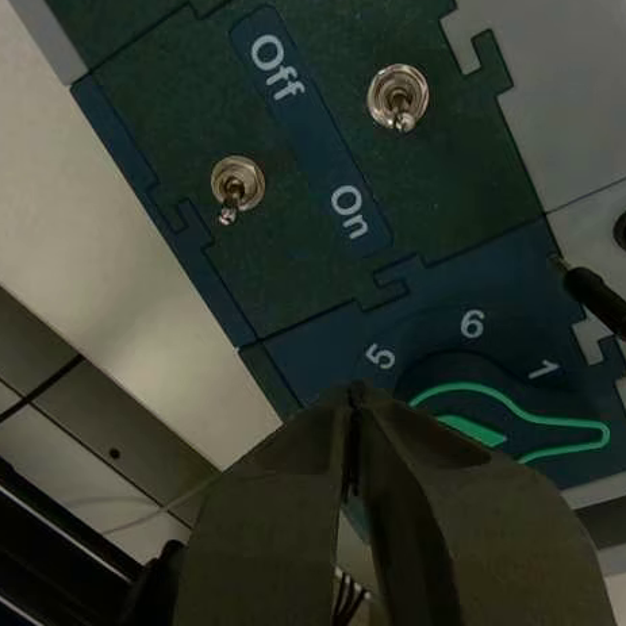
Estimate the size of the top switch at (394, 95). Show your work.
Physical size ≈ 1.7 cm
Edges: (368, 87), (427, 106)
Apparent size = sqrt((427 - 368)^2 + (106 - 87)^2) = 62 px
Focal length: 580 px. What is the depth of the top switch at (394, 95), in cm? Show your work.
Distance from the camera = focal length * physical size / apparent size = 580 * 1.7 / 62 = 15.9 cm
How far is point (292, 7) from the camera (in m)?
0.155
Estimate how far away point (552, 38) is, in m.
0.149
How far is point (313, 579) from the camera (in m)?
0.069
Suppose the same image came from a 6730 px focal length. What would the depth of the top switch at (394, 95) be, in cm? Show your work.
Distance from the camera = focal length * physical size / apparent size = 6730 * 1.7 / 62 = 184.5 cm
